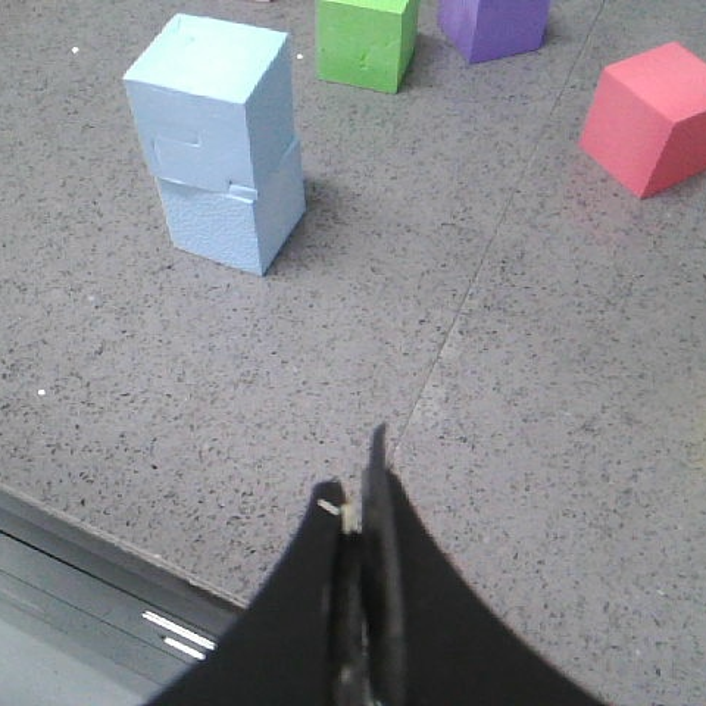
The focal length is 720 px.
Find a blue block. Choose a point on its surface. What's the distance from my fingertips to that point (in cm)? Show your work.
Where the fingertips would meet: pixel (364, 534), depth ≈ 11.7 cm
Blue block: pixel (240, 227), depth ≈ 39.4 cm
Ahead = object depth − fingertip depth = 39.4 − 11.7 = 27.7 cm
Right of the fingertips ≈ -6.0 cm
Down from the fingertips ≈ -9.1 cm
Distance = √(ahead² + right² + down²) = √(27.7² + (-6.0)² + (-9.1)²) = 29.8 cm
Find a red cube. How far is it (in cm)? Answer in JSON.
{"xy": [662, 111], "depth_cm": 42.4}
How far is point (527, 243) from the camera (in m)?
0.441
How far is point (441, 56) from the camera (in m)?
0.554
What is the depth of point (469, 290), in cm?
41.9
